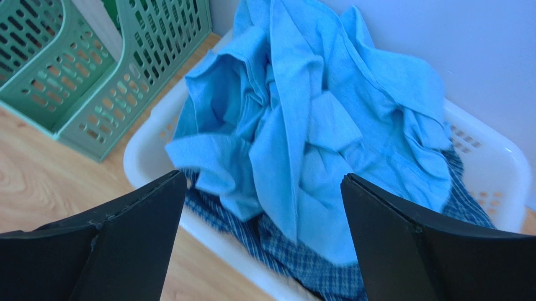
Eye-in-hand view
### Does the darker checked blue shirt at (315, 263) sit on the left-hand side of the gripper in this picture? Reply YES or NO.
NO

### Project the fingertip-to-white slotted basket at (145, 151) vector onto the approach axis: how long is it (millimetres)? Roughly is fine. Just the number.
79

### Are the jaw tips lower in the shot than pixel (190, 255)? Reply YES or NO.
NO

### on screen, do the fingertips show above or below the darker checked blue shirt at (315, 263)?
above

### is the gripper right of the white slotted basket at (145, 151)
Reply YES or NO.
YES

